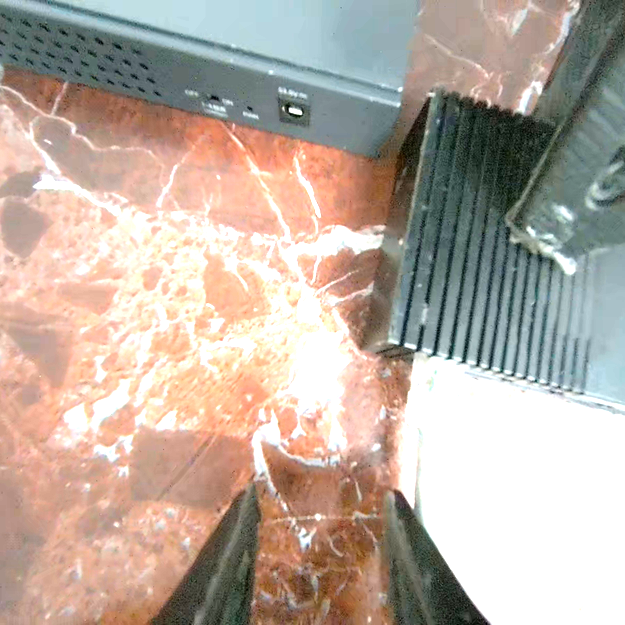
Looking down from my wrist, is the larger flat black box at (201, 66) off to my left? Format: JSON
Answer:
{"result": true}
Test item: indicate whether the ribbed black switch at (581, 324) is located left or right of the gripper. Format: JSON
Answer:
{"result": "right"}
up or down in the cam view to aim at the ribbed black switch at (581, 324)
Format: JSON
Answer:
{"result": "up"}
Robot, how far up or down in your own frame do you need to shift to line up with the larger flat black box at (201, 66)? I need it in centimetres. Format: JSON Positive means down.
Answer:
{"down_cm": -10.1}
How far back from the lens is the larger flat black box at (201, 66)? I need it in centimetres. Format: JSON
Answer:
{"result_cm": 9.6}
